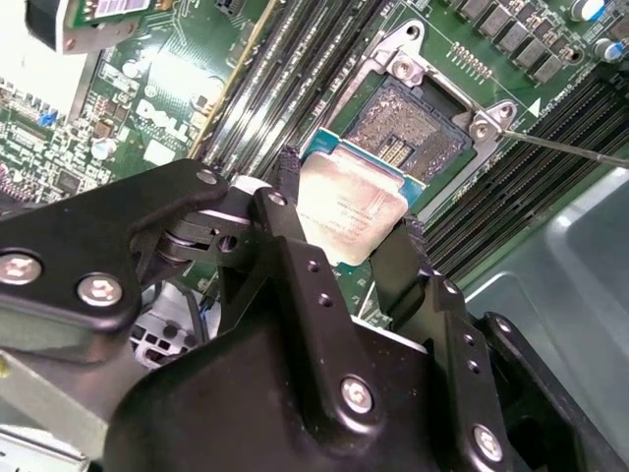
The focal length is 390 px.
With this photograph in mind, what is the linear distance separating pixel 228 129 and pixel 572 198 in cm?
17.5

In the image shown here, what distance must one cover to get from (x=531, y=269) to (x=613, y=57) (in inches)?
3.99

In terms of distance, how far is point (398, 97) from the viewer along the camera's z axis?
17.3cm

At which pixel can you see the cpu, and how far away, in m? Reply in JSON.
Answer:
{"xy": [348, 210], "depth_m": 0.146}

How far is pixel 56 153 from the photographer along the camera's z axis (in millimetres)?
202

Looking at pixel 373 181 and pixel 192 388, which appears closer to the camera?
pixel 192 388

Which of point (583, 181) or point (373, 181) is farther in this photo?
point (583, 181)

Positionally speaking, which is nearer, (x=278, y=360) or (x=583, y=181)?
(x=278, y=360)

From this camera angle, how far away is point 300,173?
5.45 inches

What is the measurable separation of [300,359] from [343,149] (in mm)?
87

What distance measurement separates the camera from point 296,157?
13.8 centimetres

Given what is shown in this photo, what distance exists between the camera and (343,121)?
0.182 m

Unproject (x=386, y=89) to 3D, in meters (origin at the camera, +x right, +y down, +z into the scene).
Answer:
(0.032, -0.063, 0.171)

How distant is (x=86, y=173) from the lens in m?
0.208

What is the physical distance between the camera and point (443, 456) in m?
0.066

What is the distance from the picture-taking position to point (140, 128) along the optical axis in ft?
0.628

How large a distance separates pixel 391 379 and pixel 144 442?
1.87 inches

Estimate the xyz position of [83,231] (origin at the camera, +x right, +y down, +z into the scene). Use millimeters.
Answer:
(-41, 0, 69)

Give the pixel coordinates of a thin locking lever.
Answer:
[570,147]
